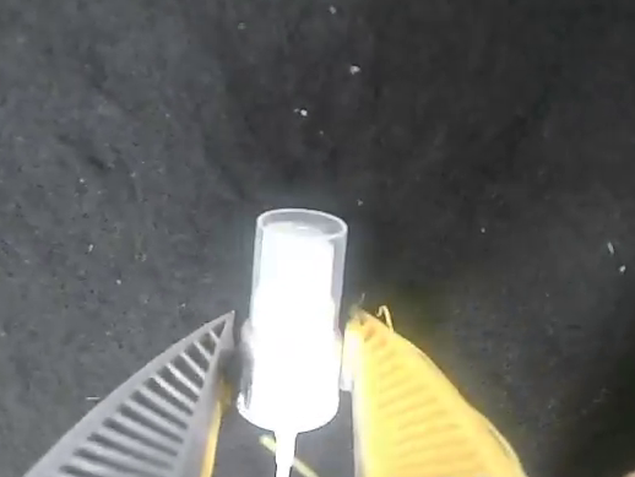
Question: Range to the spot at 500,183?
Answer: 12.1 centimeters

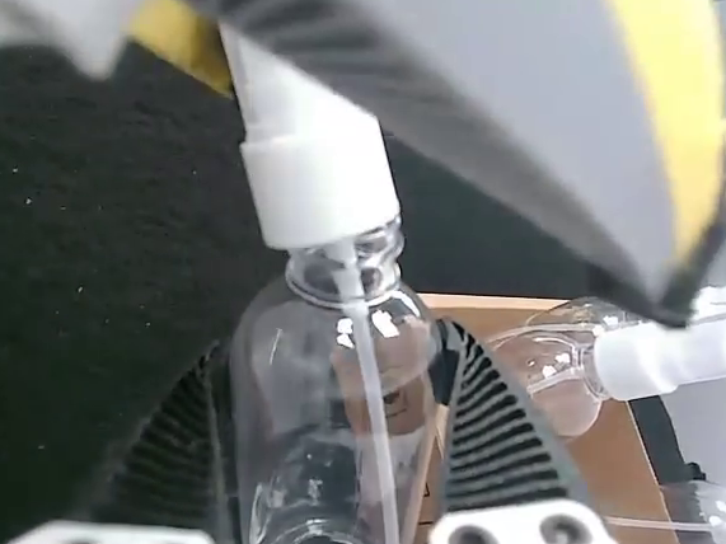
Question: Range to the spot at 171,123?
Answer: 25.7 centimeters

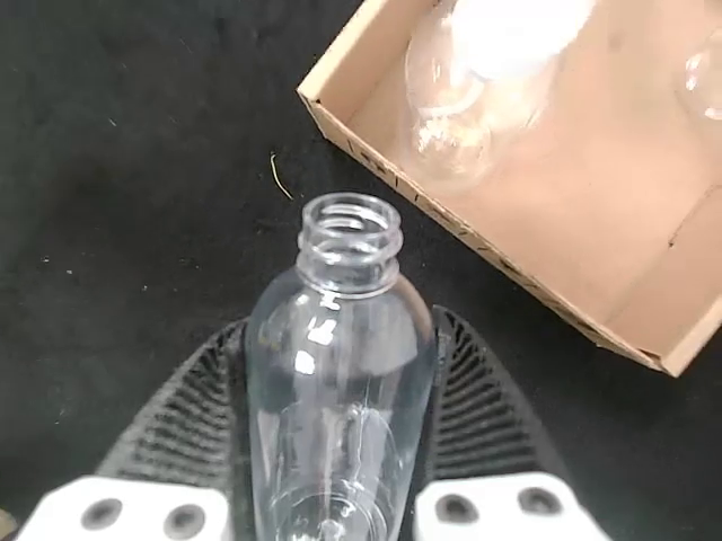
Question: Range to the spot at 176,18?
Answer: 22.7 centimeters

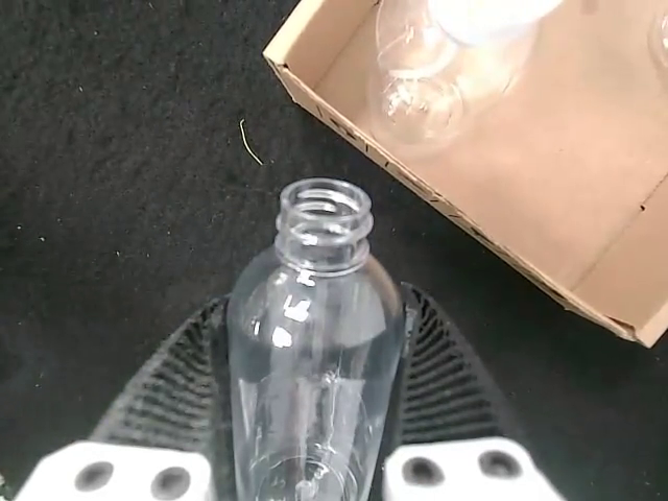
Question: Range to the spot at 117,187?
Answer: 21.3 centimeters

